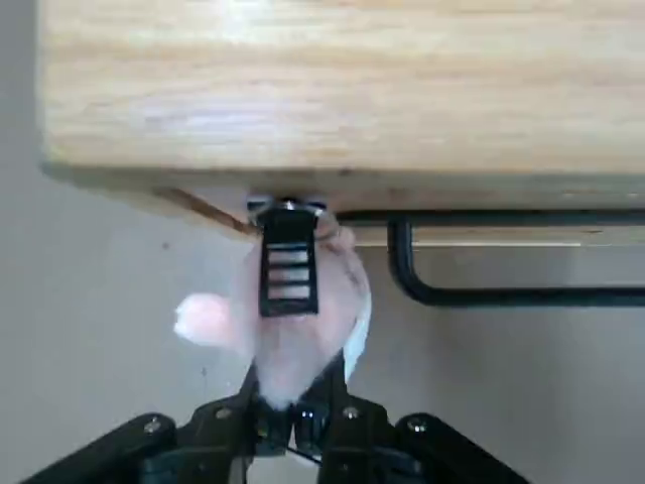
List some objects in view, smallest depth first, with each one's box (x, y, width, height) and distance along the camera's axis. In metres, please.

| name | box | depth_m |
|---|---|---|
| black metal bar | [337, 209, 308, 18] | 0.137 |
| black metal bar | [387, 219, 258, 89] | 0.141 |

